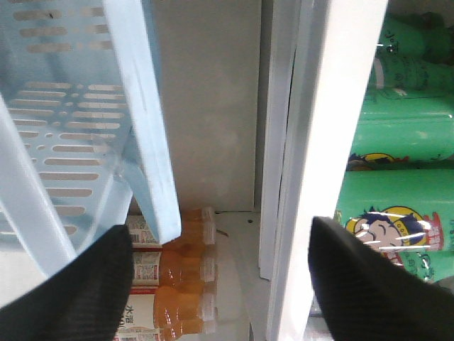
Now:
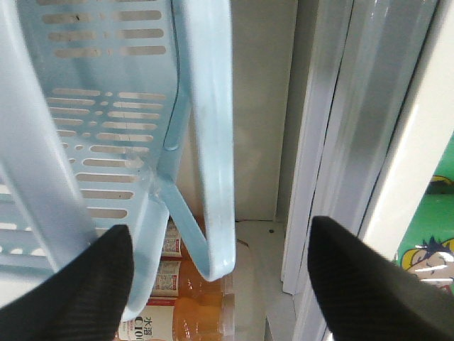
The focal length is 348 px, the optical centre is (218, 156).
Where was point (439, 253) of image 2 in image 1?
[378, 222]
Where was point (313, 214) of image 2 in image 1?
[281, 199]
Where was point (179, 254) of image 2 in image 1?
[159, 245]
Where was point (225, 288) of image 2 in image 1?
[205, 276]
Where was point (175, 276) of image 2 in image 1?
[156, 266]
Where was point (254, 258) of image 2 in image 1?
[233, 248]
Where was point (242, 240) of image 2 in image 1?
[222, 231]
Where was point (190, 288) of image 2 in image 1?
[171, 277]
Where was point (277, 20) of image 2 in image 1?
[245, 17]
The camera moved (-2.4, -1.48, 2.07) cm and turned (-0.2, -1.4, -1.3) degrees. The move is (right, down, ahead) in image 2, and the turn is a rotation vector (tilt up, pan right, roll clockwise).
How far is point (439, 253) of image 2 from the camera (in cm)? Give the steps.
Match in image 1: (378, 222)
Lens distortion: small
Corrected for the turn = (378, 222) rotated by (0.2, 1.4, 1.3) degrees = (387, 225)
Shift in x = 387 − 439 = -52 px
Pixels from centre = 387 − 218 = 169 px
Depth = (focal length × move right − pixels from centre × move ahead) / shift = (348 × (-2.4) − 169 × 2.07) / (-52) = (-835.2 − 349.83) / (-52) = -1185.03 / (-52) = 22.8 cm
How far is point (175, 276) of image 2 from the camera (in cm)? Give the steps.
Match in image 1: (156, 266)
Lens distortion: small
Corrected for the turn = (156, 266) rotated by (0.2, 1.4, 1.3) degrees = (162, 263)
Shift in x = 162 − 175 = -13 px
Pixels from centre = 162 − 218 = -56 px
Depth = (focal length × move right − pixels from centre × move ahead) / shift = (348 × (-2.4) − (-56) × 2.07) / (-13) = (-835.2 − (-115.92)) / (-13) = -719.28 / (-13) = 55.3 cm
